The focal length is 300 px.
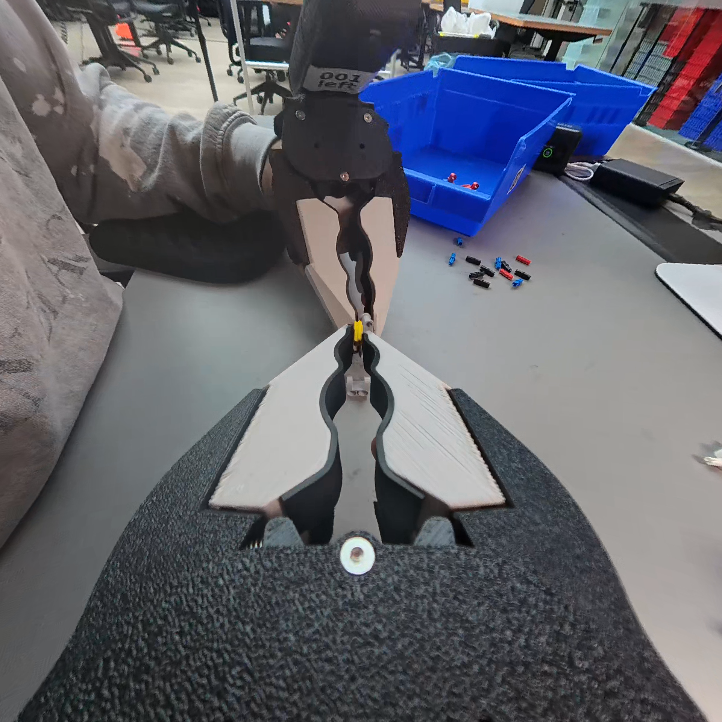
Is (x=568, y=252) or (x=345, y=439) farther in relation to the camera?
(x=568, y=252)

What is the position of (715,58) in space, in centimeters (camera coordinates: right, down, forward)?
(365.5, -312.7, 312.7)

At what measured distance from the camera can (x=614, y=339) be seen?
26.7cm

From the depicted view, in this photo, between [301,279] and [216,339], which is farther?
[301,279]

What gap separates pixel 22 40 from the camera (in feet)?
0.699

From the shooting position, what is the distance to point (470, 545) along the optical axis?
5.8cm

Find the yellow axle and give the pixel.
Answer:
(357,331)

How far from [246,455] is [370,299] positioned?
5.86 inches

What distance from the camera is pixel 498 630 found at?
0.043 metres

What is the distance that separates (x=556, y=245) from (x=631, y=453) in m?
0.265

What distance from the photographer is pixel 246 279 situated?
28.3 cm

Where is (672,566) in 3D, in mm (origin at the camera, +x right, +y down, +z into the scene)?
(165, 109, 160)

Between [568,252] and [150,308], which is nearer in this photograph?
[150,308]

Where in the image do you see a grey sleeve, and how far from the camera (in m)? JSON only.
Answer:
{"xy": [148, 164], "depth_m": 0.269}

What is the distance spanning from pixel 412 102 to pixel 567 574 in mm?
589

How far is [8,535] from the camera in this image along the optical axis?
14.7 centimetres

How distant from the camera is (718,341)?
27.5cm

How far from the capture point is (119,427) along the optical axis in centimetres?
18.7

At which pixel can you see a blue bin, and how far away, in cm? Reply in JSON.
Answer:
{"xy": [488, 156], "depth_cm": 52.1}

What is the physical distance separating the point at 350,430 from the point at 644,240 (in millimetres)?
459
